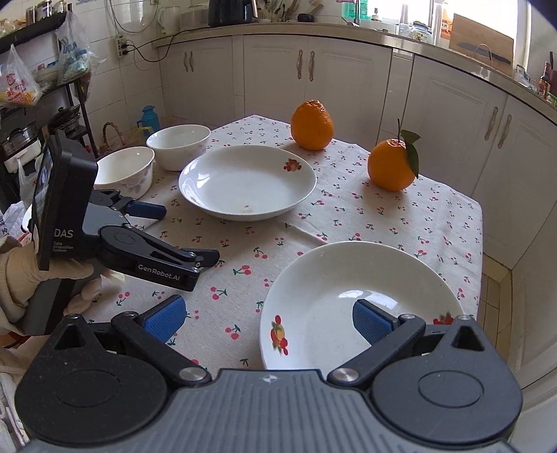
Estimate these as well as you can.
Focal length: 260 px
Compute the norm of the vector from the spot at (151, 374) to the spot at (364, 191).
A) 0.381 meters B) 0.626 meters

A

Compute the norm of the vector from the spot at (379, 228) to the spot at (238, 70).
A) 1.273 meters B) 0.606 meters

A

Compute the norm of the vector from the spot at (443, 419) to the spot at (59, 211).
A) 0.409 meters B) 0.195 meters C) 0.093 meters

B

what's the gap in depth from the spot at (443, 419) to the spot at (364, 191)
A) 0.340 meters B) 0.170 meters

A

